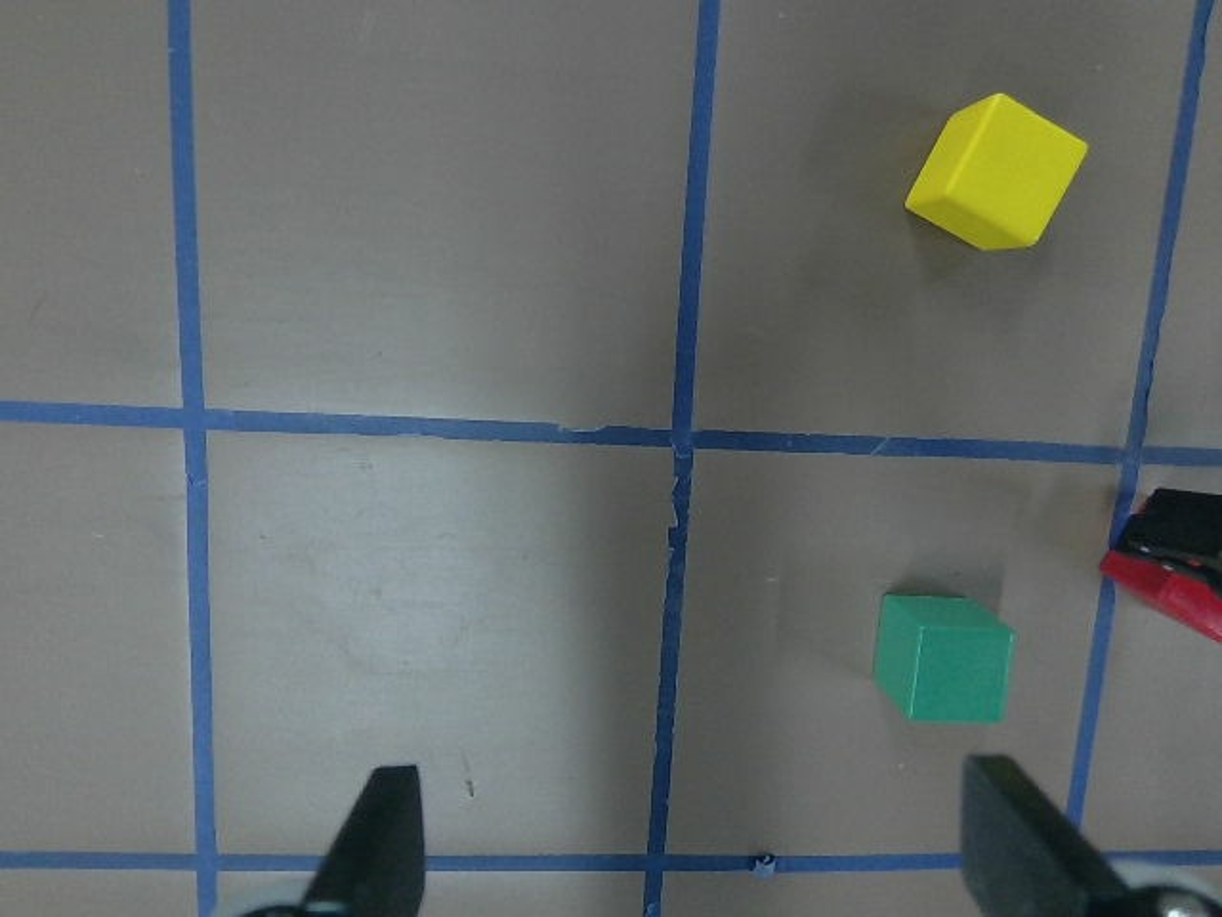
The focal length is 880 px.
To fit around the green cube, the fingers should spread 0.065 m.
